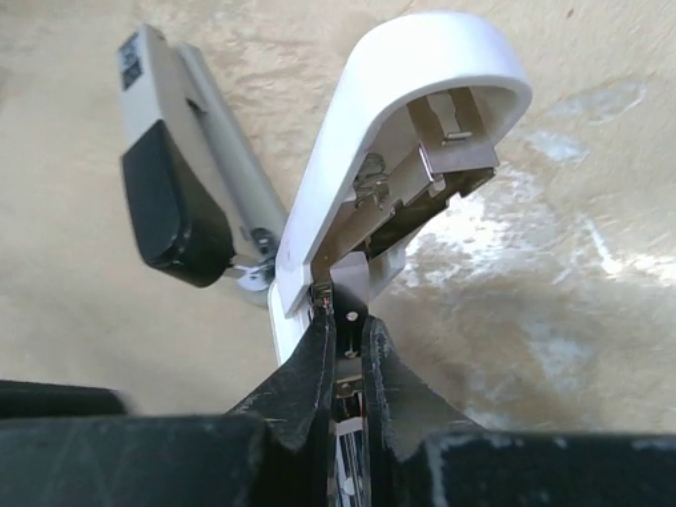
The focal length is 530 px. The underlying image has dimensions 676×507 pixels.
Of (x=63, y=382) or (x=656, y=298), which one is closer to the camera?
(x=656, y=298)

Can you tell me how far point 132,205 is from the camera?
0.639 feet

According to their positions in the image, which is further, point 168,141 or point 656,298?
point 168,141

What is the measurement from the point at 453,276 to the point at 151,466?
174 mm

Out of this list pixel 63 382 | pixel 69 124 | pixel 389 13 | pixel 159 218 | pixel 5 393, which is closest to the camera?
pixel 5 393

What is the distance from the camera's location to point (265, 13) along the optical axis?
0.861 ft

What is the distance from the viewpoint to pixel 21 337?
0.32 m

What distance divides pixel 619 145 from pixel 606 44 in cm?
3.7

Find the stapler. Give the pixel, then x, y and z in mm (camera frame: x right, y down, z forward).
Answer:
(398, 87), at (9, -23, 74)

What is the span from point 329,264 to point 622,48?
0.440 feet

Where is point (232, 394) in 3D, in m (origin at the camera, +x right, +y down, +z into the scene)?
(-0.049, 0.065, 0.240)

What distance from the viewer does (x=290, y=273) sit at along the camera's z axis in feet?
0.46

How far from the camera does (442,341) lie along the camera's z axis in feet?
0.64

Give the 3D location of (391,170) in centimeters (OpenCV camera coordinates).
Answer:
(1.0, -1.5, 9.8)

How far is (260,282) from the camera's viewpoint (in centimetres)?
22.9

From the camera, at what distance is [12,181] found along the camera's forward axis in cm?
35.2

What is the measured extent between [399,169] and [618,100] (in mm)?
123

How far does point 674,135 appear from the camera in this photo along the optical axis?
0.548 feet
